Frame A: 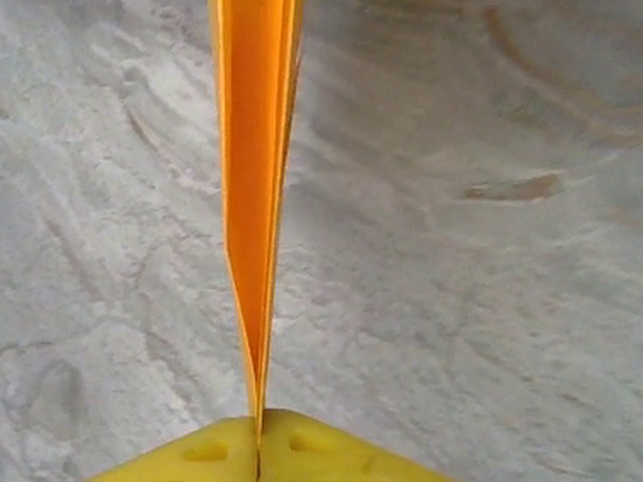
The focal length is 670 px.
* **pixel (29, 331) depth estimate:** 26.0 centimetres
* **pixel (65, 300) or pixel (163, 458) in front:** pixel (163, 458)
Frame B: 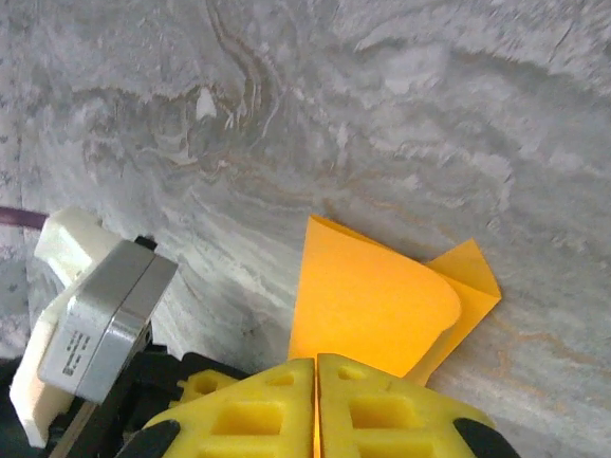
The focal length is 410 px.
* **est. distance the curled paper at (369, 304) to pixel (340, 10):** 11.2 centimetres
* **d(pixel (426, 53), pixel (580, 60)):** 4.6 centimetres
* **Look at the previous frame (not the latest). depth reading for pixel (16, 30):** 28.5 centimetres
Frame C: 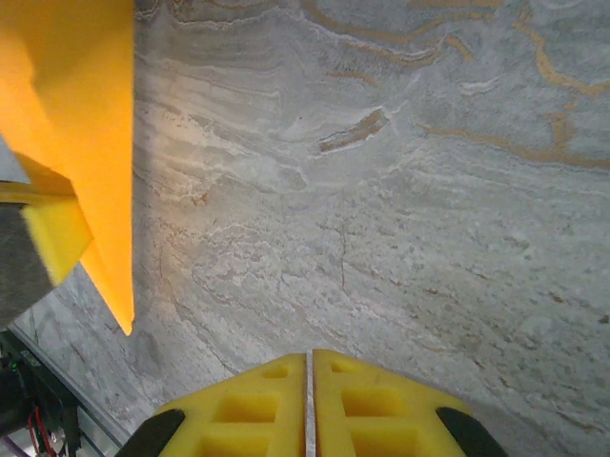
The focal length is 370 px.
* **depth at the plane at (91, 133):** 16.4 centimetres
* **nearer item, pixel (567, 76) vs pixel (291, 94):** pixel (567, 76)
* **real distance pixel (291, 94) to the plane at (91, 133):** 9.9 centimetres
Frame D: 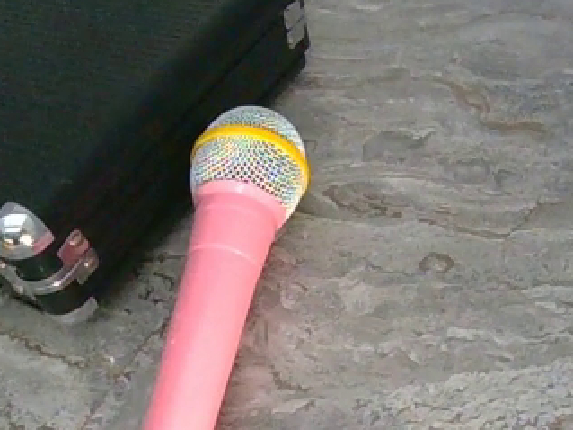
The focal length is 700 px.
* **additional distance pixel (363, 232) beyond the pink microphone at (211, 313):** 5.2 centimetres
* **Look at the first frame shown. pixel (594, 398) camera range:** 16.2 centimetres
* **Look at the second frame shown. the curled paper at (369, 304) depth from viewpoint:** 14.5 centimetres
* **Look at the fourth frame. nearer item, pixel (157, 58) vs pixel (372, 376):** pixel (372, 376)
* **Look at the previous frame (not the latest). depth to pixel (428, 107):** 9.6 centimetres
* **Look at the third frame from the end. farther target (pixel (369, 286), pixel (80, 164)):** pixel (80, 164)
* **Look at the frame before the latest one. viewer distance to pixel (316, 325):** 13.2 centimetres
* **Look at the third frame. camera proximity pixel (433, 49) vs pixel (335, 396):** pixel (335, 396)
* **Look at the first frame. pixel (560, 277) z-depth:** 16.8 centimetres
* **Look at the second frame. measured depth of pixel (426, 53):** 13.3 centimetres
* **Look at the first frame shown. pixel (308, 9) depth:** 20.9 centimetres
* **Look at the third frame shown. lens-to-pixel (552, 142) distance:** 8.1 centimetres
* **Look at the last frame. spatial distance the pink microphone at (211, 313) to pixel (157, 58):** 12.2 centimetres
